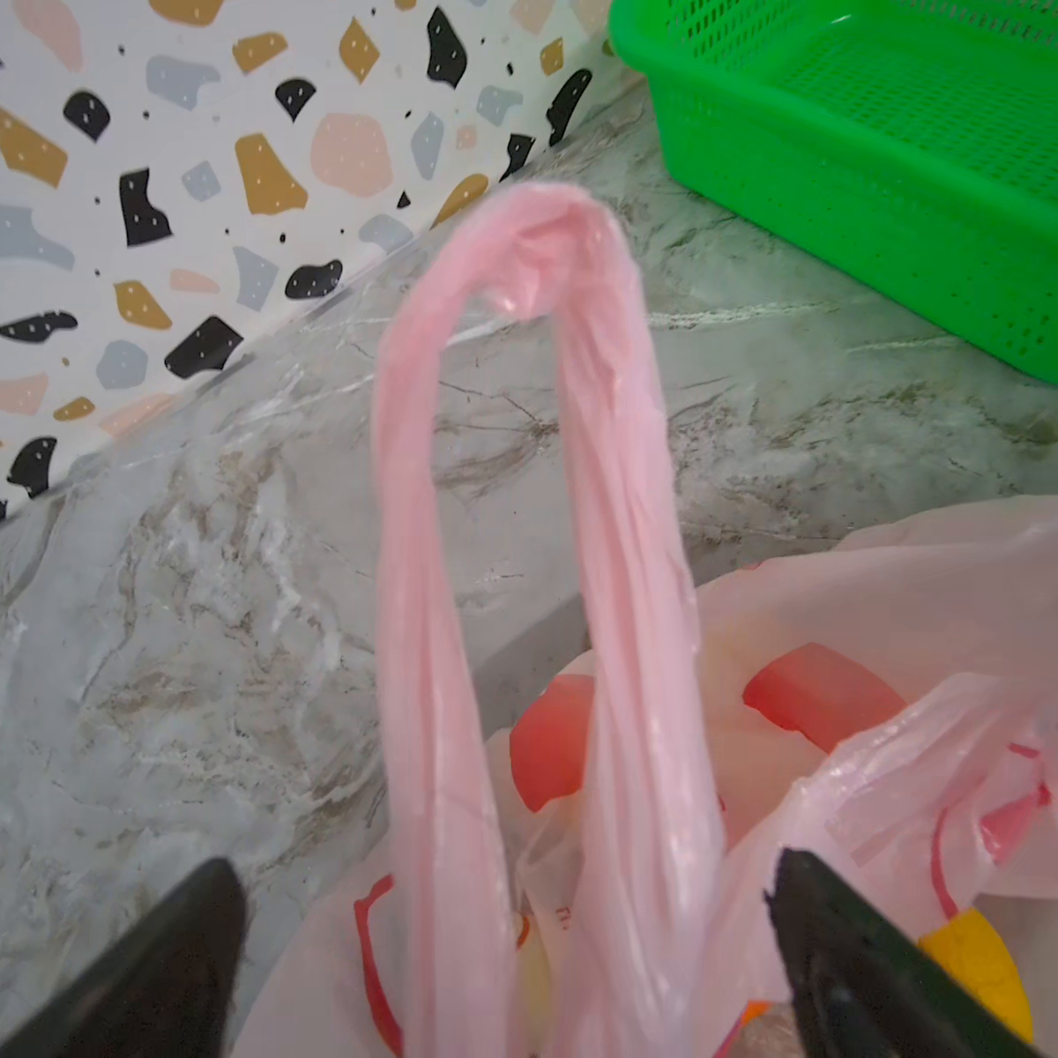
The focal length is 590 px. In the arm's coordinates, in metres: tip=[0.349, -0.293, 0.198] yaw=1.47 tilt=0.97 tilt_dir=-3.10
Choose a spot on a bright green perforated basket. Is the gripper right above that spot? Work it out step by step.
Bright green perforated basket: at (959, 275)
Going straight down, the gripper lands at: (597, 897)
Gap right in the picture ≈ 0.198 m
Gap up in the picture ≈ 0.246 m
Picture right, in the arm's axes = (cos(yaw), sin(yaw)) = (cos(1.47), sin(1.47)) = (0.101, 0.995)
Picture up, in the arm's axes = (-sin(yaw), cos(yaw)) = (-0.995, 0.101)
Move = gap right × picture right + gap up × picture up = 0.198 × (0.101, 0.995) + 0.246 × (-0.995, 0.101) = (-0.225, 0.222) m
Goal = tip + move = (0.349, -0.293) + (-0.225, 0.222) = (0.124, -0.071) m
Distance to move = √((-0.225)² + 0.222²) = 0.316 m
Lined up (within 0.02 m)? 0.316 ≥ 0.02, so no
